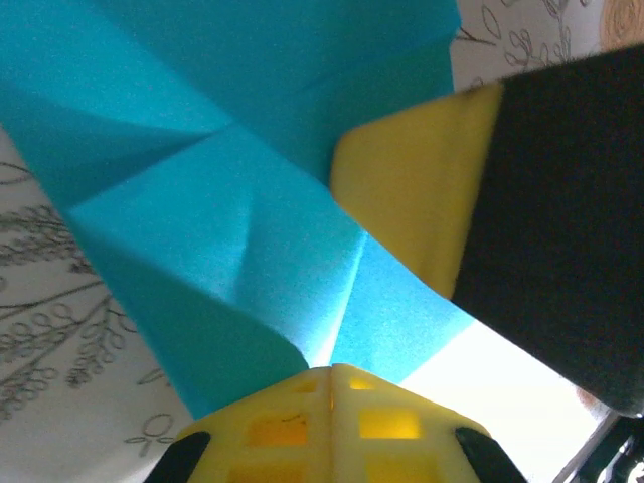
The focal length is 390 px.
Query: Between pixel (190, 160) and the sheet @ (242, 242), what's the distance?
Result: 20 millimeters.
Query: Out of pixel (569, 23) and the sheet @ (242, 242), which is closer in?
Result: The sheet @ (242, 242).
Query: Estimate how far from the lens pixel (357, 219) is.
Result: 82 millimeters.
